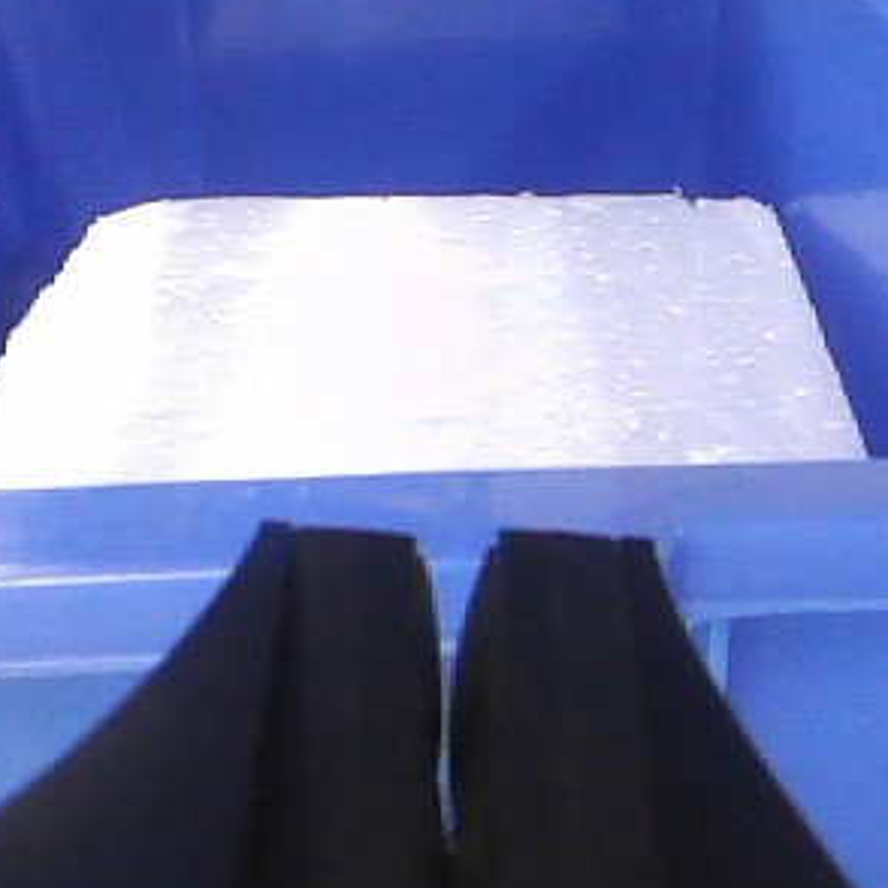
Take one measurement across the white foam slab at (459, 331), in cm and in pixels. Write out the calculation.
Real size: about 24.9 cm
Opposite edges: (5, 348), (817, 318)
Size in pixels = sqrt((817 - 5)^2 + (348 - 318)^2) = 813 px
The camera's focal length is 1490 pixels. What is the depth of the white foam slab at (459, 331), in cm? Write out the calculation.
Depth = focal length * real size / size in pixels = 1490 * 24.9 / 813 = 45.6 cm
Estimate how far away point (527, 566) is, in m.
0.111
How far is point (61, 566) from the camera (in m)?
0.192
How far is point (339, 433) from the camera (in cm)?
39.2
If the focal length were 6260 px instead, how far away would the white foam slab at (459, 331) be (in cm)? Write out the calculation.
Depth = focal length * real size / size in pixels = 6260 * 24.9 / 813 = 191.7 cm
